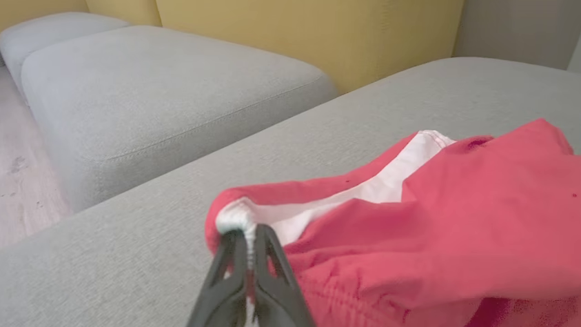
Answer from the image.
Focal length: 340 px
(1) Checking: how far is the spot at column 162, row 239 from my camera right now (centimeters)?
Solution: 26.9 cm.
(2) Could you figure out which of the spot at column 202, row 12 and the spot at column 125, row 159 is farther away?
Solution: The spot at column 202, row 12.
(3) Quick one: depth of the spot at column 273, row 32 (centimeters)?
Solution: 93.9 cm.
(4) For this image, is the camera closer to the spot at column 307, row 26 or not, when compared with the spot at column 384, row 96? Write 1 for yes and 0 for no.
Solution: 0
